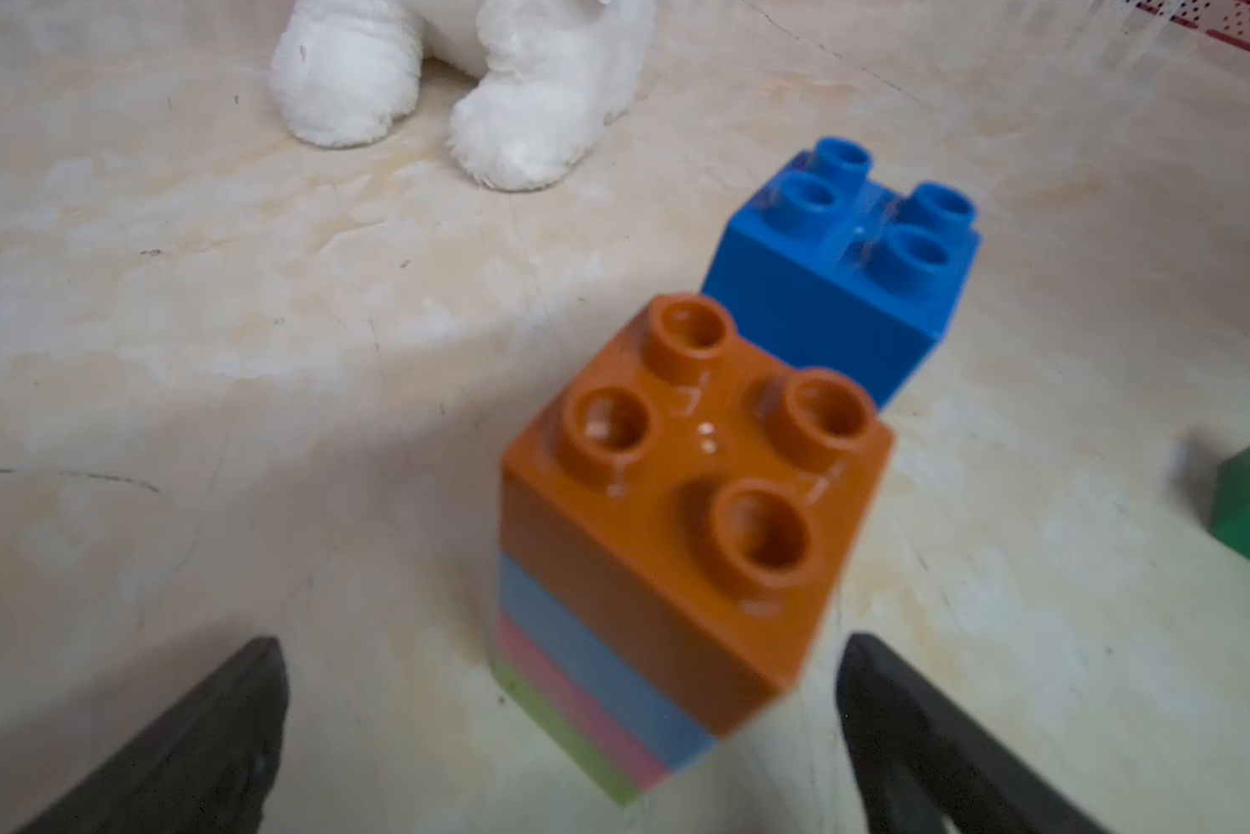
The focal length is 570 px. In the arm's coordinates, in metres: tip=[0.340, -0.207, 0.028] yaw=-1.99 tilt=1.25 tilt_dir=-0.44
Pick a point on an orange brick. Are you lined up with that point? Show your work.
Orange brick: at (693, 477)
Spot straight below the gripper: (559, 665)
Gap right in the picture: about 0.008 m
Gap up in the picture: about -0.002 m
Picture right, in the arm's axes = (cos(yaw), sin(yaw)) = (cos(-1.99), sin(-1.99)) = (-0.407, -0.913)
Picture up, in the arm's axes = (-sin(yaw), cos(yaw)) = (0.913, -0.407)
Move = gap right * picture right + gap up * picture up = 0.008 * (-0.407, -0.913) + (-0.002) * (0.913, -0.407) = (-0.005, -0.006) m
New position = tip + move = (0.340, -0.207) + (-0.005, -0.006) = (0.335, -0.213) m
Length of the move = sqrt((-0.005)^2 + (-0.006)^2) = 0.008 m
Lined up (within 0.02 m)? 0.008 < 0.02, so yes
